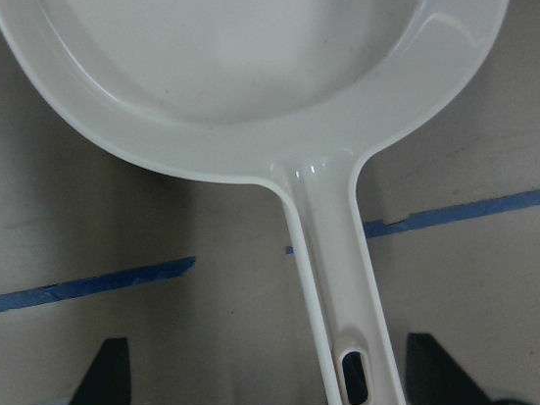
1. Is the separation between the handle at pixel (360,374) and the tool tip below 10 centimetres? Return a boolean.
true
